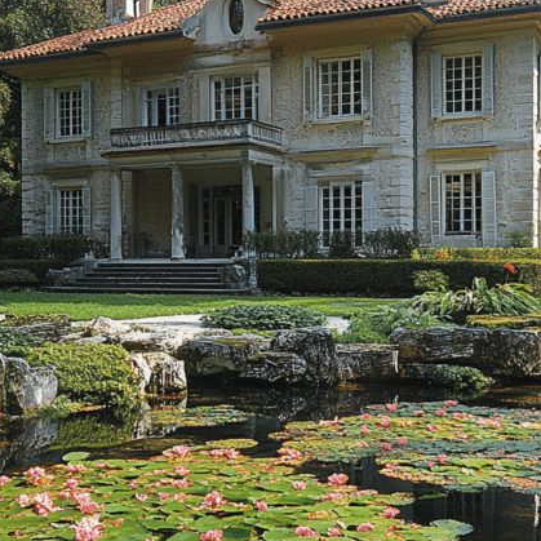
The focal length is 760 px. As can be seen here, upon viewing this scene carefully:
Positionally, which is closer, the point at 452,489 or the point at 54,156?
the point at 452,489

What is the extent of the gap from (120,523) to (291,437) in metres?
2.27

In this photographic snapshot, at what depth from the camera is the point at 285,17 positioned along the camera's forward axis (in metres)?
20.9

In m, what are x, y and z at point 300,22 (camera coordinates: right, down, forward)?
(0.82, -6.73, 20.61)

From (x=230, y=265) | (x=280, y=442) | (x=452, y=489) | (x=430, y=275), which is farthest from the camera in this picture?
(x=230, y=265)

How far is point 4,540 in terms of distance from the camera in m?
3.91

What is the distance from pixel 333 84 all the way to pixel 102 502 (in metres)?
18.8

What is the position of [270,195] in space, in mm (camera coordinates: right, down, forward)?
(16, -2353, 23919)

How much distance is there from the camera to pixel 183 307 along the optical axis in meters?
13.8

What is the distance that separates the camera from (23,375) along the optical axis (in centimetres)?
732

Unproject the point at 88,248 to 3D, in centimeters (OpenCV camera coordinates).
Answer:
(-547, -67, 2350)

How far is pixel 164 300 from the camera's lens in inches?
639

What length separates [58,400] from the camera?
764cm

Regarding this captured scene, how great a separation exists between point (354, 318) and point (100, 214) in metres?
16.3

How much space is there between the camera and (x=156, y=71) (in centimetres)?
2424

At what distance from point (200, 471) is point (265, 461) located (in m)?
0.48

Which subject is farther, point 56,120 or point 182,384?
point 56,120

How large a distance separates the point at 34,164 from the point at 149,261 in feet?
24.9

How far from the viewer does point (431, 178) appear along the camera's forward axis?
68.1 feet

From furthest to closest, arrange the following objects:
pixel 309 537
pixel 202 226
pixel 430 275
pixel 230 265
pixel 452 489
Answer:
pixel 202 226, pixel 230 265, pixel 430 275, pixel 452 489, pixel 309 537

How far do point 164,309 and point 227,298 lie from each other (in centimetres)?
312

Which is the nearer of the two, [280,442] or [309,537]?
[309,537]

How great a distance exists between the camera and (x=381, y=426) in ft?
20.7
